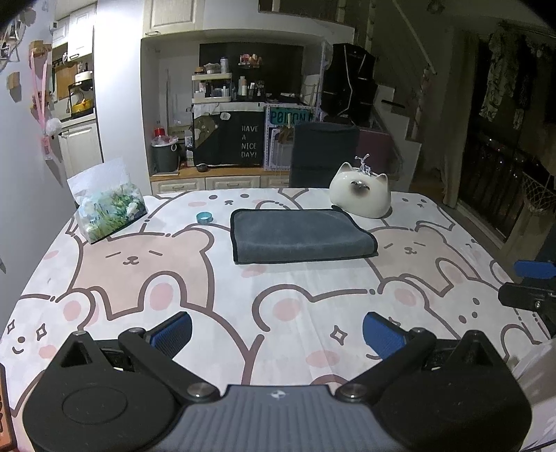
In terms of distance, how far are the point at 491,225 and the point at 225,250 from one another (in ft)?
9.881

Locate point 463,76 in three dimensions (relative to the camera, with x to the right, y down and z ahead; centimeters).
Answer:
(215.9, -206.4, 188.6)

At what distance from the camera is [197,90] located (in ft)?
5.895

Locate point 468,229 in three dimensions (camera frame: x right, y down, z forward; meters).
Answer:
(2.053, -0.264, 2.226)

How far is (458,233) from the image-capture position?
0.656 metres

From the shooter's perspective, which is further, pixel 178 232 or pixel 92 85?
pixel 92 85

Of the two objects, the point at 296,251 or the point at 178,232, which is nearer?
the point at 296,251

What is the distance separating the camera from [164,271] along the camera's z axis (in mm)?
455

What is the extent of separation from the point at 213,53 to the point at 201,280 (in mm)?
2310

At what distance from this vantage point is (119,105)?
155.5cm

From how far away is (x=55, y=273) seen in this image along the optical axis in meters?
0.408

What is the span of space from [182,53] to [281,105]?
3.627 ft

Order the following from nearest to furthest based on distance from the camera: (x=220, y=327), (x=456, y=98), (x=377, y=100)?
(x=220, y=327)
(x=377, y=100)
(x=456, y=98)

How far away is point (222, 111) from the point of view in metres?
1.887

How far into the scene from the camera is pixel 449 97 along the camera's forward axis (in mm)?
2199

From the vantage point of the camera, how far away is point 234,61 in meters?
1.720

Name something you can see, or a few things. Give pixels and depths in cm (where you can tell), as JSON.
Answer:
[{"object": "tissue pack", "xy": [107, 205], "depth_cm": 51.3}, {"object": "bear-print tablecloth", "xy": [146, 264], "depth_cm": 46.6}, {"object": "white ceramic cat", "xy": [360, 193], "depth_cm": 63.7}, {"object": "small teal ring", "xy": [204, 217]}, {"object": "dark grey towel", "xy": [301, 236], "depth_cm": 55.2}, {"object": "dark chair", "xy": [325, 153], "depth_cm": 132.1}]

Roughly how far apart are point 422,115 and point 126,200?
9.320ft
